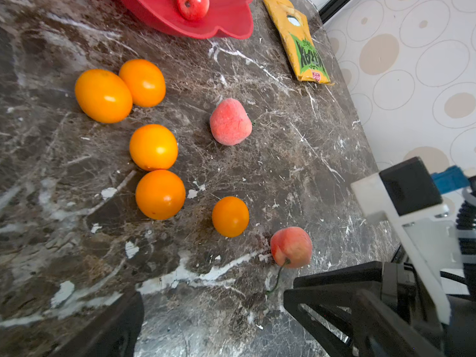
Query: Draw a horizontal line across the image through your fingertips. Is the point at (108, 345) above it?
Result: no
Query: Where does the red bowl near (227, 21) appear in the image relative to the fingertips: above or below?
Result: above
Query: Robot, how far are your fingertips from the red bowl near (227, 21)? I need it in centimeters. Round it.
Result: 27 cm
